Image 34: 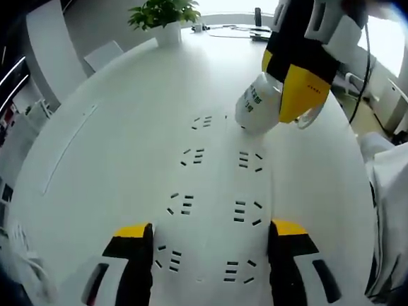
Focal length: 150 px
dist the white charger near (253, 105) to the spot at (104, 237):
21.5 cm
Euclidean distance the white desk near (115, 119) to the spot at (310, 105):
30.7 cm
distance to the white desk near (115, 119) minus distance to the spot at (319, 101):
17.9 cm
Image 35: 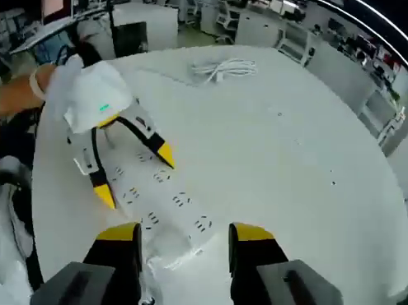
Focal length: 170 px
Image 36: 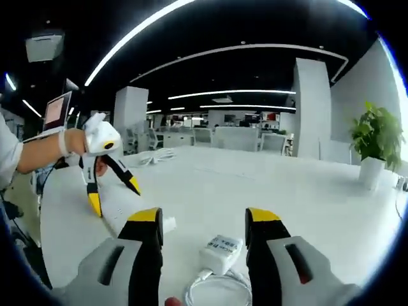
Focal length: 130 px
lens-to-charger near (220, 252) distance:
11.9 cm
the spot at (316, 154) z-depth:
183.8 cm
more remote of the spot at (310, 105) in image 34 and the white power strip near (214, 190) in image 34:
The white power strip near (214, 190) in image 34
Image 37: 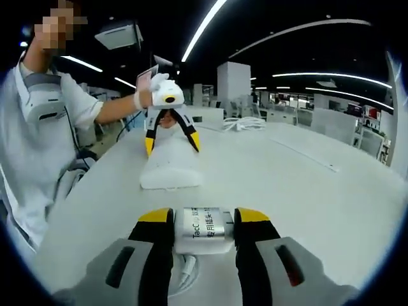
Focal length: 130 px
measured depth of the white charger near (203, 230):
8.8 cm
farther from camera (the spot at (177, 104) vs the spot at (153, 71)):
The spot at (153, 71)
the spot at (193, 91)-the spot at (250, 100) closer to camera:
The spot at (250, 100)
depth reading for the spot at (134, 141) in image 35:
30.8 cm
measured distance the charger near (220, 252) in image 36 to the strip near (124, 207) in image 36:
17.8 cm
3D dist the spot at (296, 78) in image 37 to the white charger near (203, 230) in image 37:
596.8 cm
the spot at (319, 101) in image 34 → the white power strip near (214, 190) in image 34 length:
11.2 cm
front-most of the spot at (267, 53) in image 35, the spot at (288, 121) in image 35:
The spot at (288, 121) in image 35
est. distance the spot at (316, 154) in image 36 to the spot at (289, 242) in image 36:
269.3 cm
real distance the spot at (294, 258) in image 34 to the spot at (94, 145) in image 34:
30.9 cm
